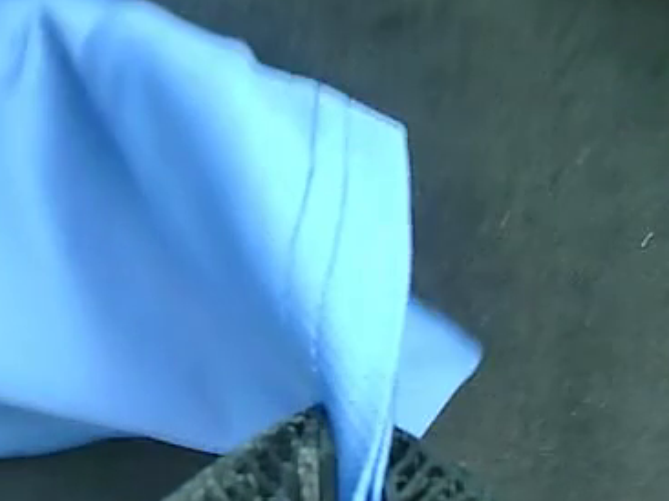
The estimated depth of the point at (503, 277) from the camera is 8.5 inches.
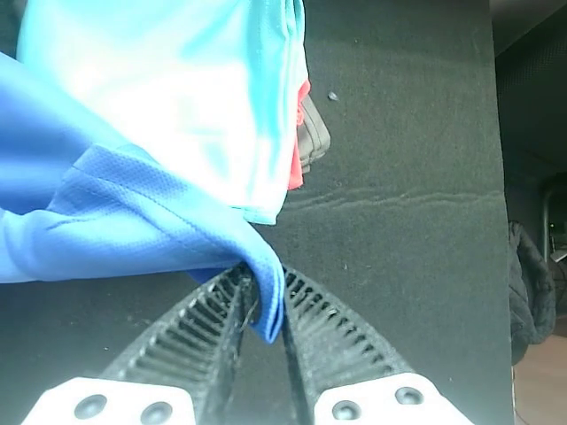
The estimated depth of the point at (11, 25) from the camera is 10.5 inches.
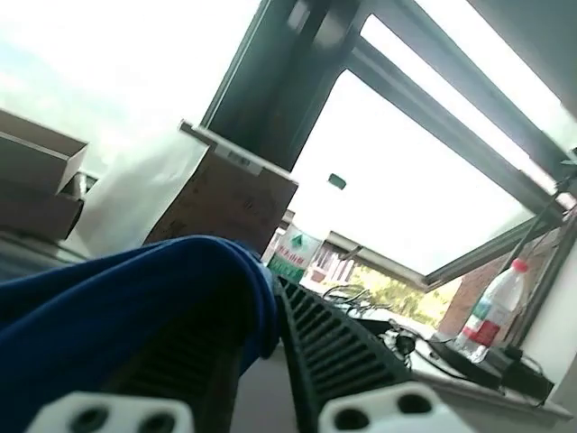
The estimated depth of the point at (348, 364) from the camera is 3.5 inches.
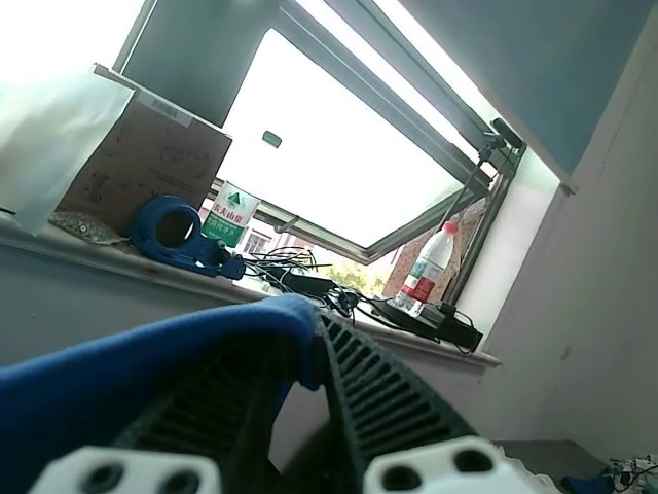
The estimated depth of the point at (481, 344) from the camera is 52.5 inches.
